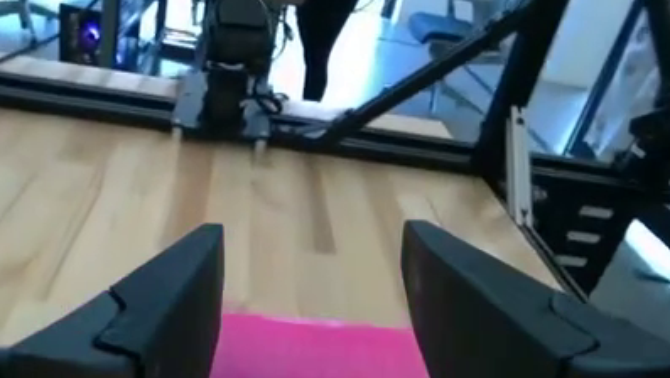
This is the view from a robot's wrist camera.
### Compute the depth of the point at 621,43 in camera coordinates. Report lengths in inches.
Around 128.7 inches.

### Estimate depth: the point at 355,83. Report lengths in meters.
Around 2.999 meters.

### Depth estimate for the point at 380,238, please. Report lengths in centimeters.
Around 58.6 centimeters.

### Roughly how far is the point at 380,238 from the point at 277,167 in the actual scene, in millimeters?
Around 162 millimeters.

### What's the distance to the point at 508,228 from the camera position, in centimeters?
Around 67.2 centimeters.

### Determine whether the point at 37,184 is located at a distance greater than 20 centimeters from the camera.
Yes.

